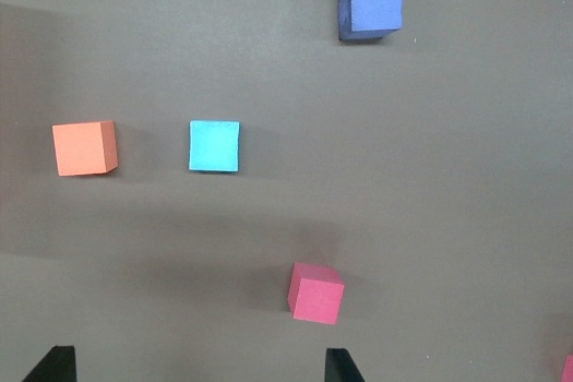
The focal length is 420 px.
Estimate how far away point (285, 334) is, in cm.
63.5
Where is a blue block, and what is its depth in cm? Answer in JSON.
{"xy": [370, 4], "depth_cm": 48.5}
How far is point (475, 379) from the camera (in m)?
0.650
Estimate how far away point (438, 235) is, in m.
0.603
